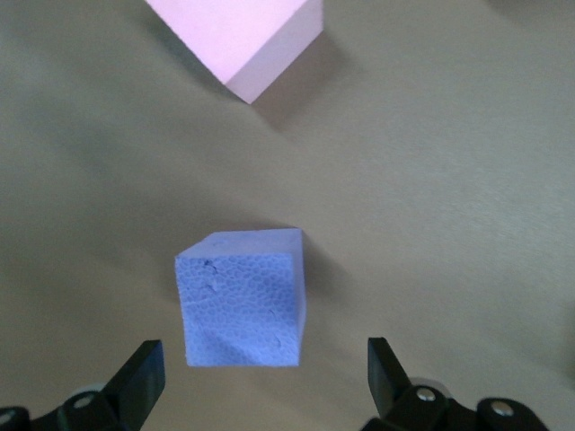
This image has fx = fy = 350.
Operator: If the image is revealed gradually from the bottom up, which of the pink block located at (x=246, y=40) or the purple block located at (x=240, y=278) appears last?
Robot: the pink block
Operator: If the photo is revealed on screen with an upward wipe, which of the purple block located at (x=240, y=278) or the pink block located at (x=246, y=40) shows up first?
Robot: the purple block
